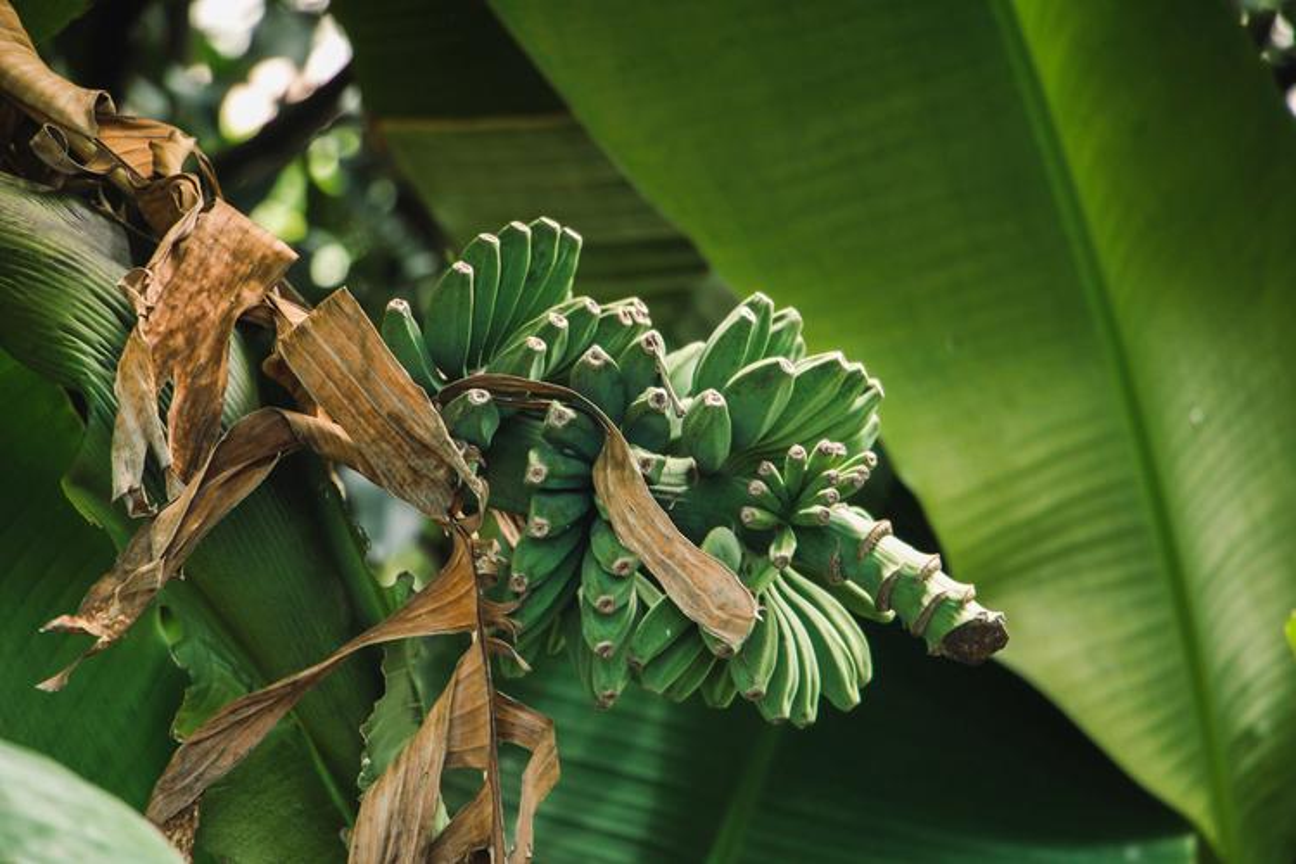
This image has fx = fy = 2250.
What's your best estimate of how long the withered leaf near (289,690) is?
Around 0.29m.
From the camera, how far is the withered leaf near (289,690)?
Around 1.62m.
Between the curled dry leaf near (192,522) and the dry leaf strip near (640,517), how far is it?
Around 0.31m.
